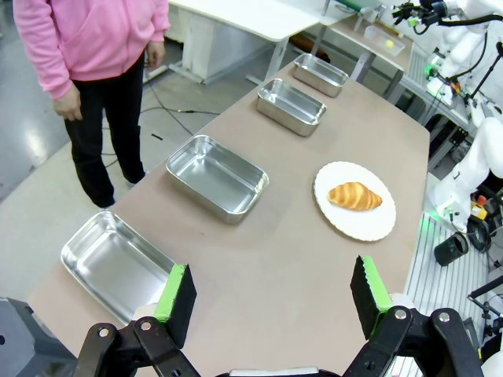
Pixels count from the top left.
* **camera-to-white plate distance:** 61.3cm.
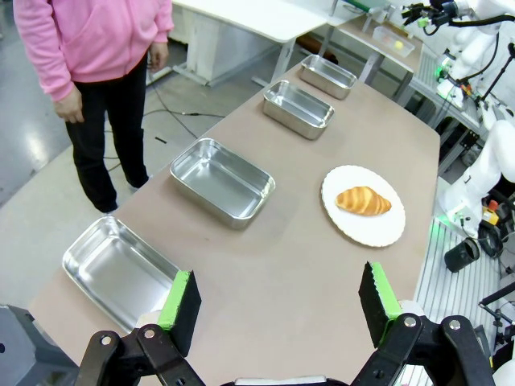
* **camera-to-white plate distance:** 61.3cm.
